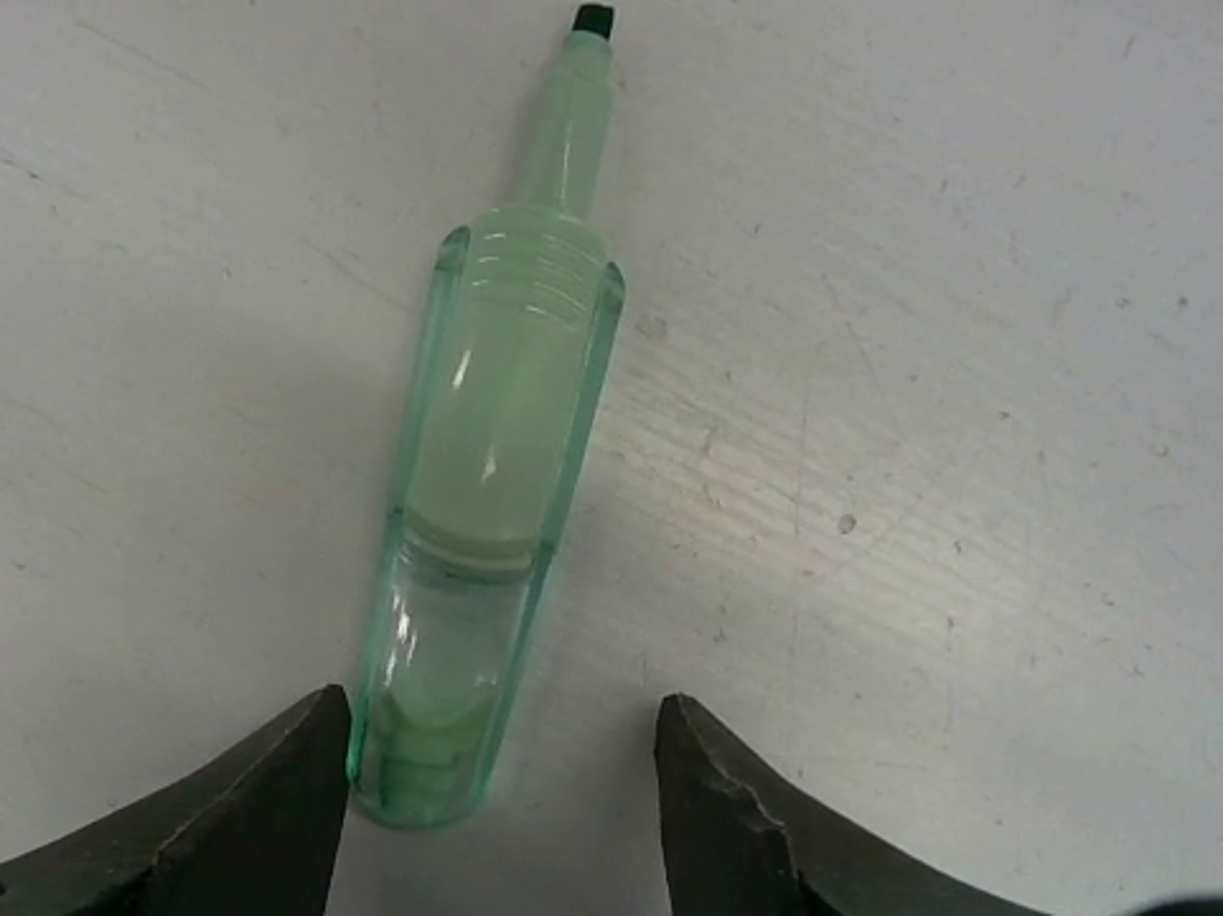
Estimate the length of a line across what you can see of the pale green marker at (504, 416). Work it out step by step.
Physical size ≈ 2.6 cm
Edge pixels: (411, 397), (587, 433)
Size in pixels = √((587 - 411)² + (433 - 397)²) = 180 px
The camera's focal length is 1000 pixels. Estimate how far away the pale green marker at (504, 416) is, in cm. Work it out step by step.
Distance from the camera = focal length × physical size / size in pixels = 1000 × 2.6 / 180 = 14.4 cm
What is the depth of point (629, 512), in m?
0.148
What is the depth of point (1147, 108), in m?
0.143
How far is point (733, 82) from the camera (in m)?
0.143
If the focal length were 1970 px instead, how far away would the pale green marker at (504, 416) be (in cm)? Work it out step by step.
Distance from the camera = focal length × physical size / size in pixels = 1970 × 2.6 / 180 = 28.5 cm
